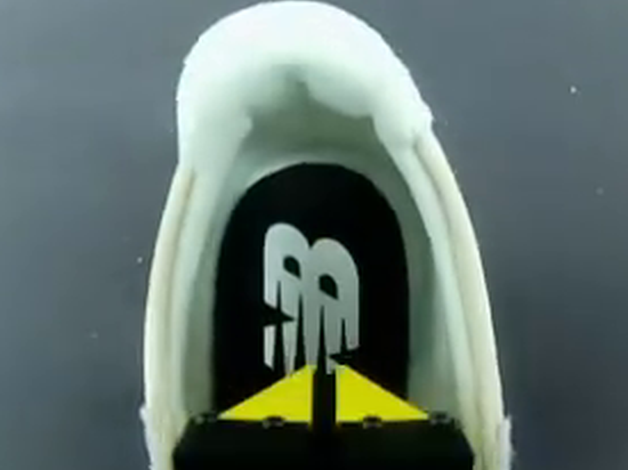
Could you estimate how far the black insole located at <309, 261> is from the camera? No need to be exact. 13 cm.
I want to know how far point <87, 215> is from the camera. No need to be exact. 21 cm.
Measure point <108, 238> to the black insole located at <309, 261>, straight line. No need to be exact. 12 cm.
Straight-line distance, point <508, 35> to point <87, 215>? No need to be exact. 21 cm.
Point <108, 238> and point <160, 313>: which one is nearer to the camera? Point <160, 313>.
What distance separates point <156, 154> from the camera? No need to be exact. 21 cm.
